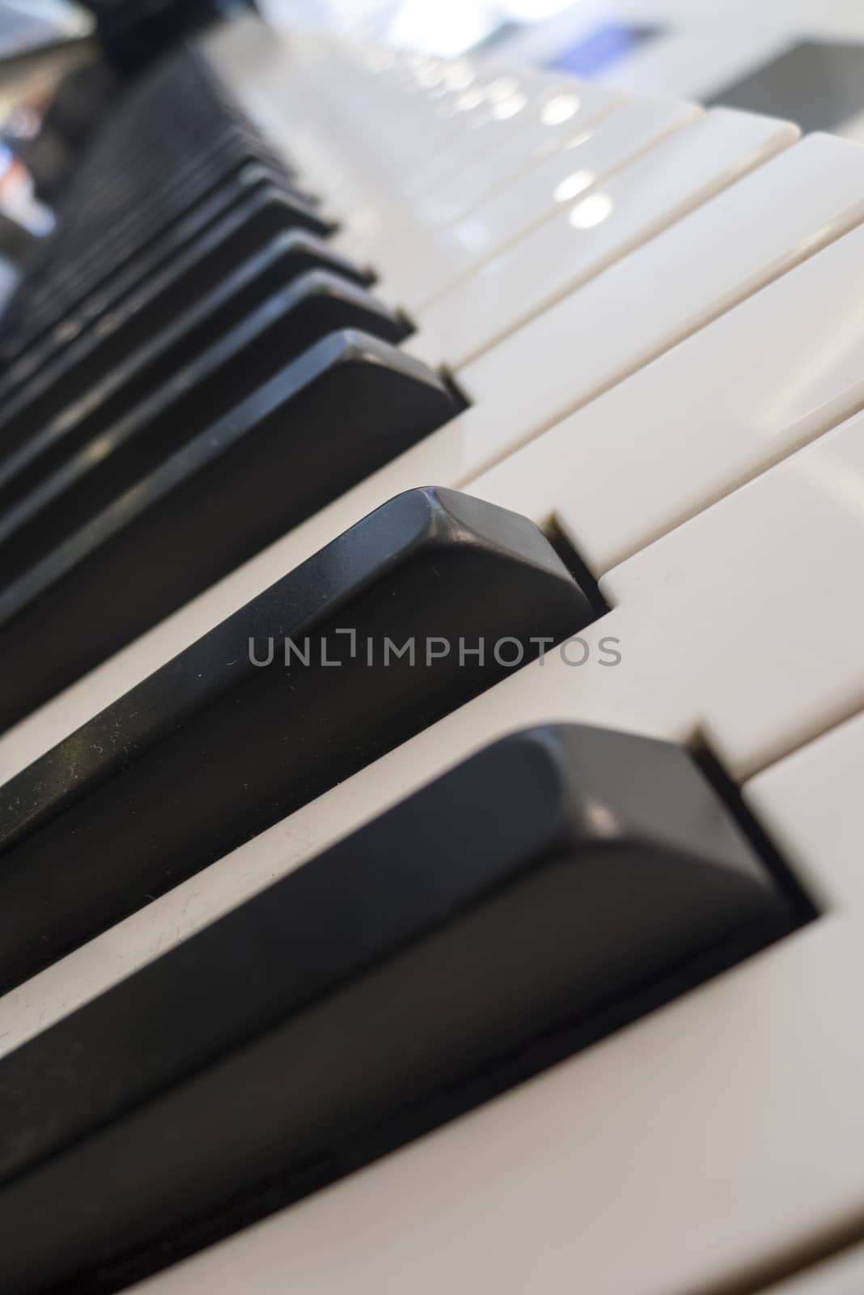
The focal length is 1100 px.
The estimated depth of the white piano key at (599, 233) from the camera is 121 mm.
